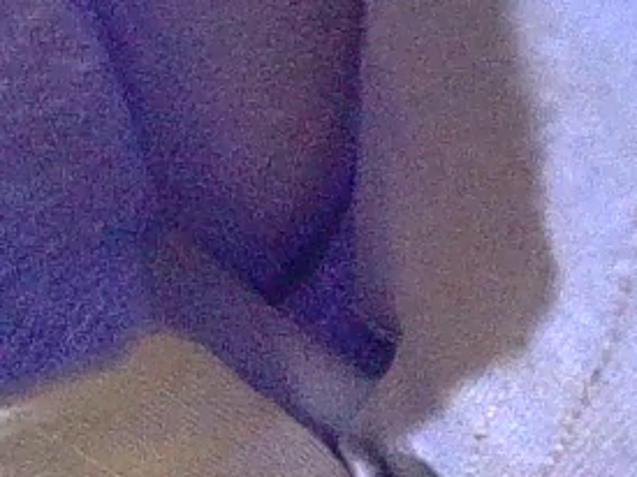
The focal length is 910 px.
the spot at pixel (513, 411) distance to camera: 7.3 centimeters.
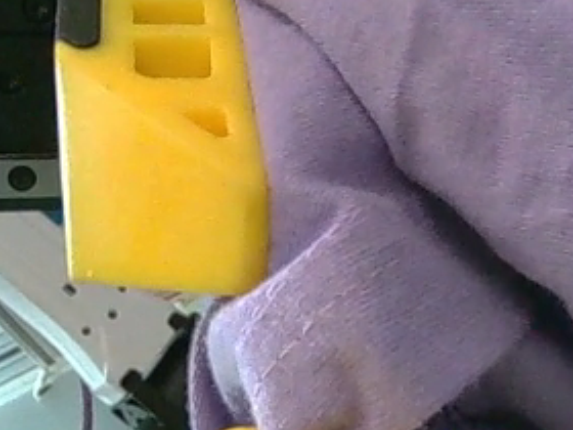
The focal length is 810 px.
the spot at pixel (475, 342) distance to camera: 8.9 centimeters.
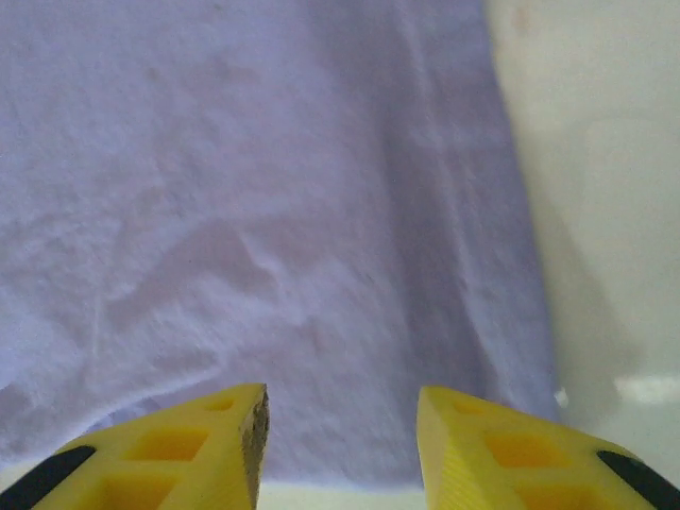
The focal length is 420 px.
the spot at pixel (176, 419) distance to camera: 7.3 centimeters.
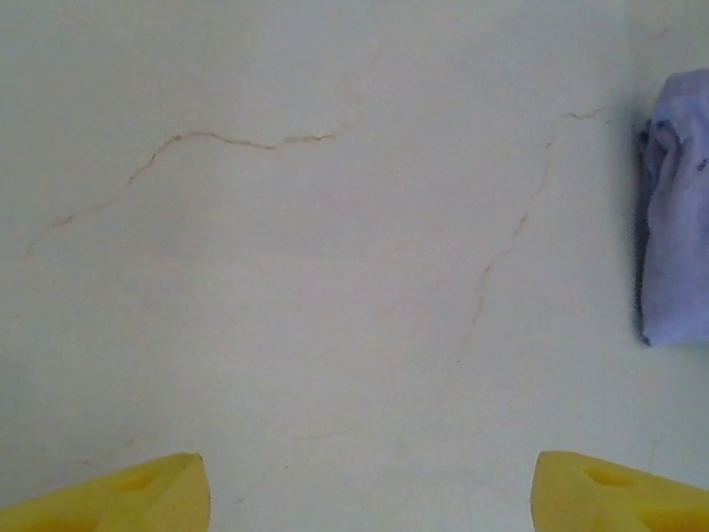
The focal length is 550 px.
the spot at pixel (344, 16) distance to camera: 25.3 centimeters.
